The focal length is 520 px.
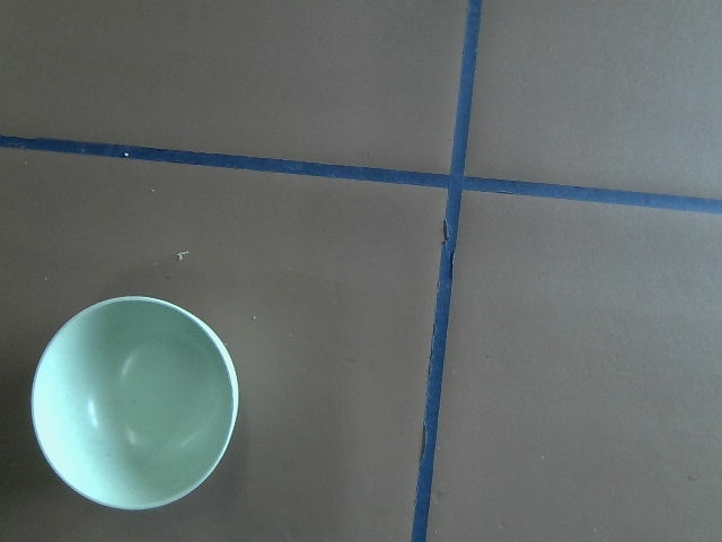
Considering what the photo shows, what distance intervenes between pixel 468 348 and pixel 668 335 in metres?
0.141

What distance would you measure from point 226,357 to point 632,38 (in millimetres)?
366

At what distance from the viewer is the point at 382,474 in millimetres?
378

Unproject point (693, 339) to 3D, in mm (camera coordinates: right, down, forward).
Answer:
(235, 50, 369)

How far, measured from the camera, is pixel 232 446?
387mm

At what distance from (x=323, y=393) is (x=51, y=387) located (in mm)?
183

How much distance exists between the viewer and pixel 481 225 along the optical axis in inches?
15.01

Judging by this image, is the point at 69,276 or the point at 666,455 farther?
the point at 69,276

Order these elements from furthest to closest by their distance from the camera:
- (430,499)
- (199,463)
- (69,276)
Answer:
(69,276)
(430,499)
(199,463)

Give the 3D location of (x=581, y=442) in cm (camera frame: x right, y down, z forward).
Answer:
(15.6, 12.3, 37.1)

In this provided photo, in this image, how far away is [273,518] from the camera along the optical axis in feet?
1.255

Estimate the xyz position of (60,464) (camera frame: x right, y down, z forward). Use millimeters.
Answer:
(-196, 127, 337)

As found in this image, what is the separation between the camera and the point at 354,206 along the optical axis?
0.388m

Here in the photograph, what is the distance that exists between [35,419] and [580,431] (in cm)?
37.0

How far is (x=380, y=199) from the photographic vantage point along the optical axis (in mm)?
387

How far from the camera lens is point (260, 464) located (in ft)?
1.263

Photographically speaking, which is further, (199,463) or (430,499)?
(430,499)

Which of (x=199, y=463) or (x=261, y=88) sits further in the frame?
(x=261, y=88)

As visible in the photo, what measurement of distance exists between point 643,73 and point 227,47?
1.015 feet

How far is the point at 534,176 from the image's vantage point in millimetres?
380

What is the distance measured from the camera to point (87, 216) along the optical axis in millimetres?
400

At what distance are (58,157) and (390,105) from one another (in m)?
0.260

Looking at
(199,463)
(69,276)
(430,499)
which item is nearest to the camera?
(199,463)
